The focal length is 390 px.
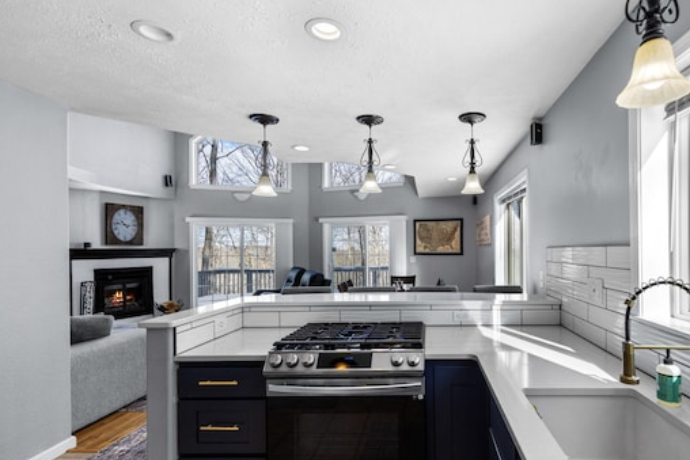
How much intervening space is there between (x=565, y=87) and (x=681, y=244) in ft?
3.93

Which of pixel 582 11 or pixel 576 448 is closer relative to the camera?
pixel 576 448

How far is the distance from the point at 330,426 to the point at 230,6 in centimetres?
177

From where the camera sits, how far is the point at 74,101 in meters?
2.63

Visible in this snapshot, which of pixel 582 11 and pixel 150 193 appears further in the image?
pixel 150 193

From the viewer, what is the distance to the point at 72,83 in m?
2.35

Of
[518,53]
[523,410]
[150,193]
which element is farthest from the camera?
[150,193]

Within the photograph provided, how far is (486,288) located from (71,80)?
330cm

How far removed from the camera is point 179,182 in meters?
7.84

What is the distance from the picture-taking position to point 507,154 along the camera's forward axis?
3.88m

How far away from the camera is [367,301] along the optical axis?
2388 millimetres

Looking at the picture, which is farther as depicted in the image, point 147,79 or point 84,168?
point 84,168

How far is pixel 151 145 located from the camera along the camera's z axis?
24.1 feet

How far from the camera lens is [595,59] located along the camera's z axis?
1.79 metres

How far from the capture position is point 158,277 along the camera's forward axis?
7322 mm

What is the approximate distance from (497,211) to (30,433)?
4880 mm

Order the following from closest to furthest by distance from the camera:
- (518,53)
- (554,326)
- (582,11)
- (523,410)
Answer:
1. (523,410)
2. (582,11)
3. (518,53)
4. (554,326)

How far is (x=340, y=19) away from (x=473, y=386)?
5.51 ft

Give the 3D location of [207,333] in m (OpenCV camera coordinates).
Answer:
(-0.72, 0.55, 2.10)

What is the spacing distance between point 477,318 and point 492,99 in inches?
53.6

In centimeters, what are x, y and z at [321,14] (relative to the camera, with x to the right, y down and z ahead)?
(-9, -85, 158)

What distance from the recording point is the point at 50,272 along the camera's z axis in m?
2.66

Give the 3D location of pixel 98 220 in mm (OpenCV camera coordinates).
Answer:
(-3938, -134, 6631)
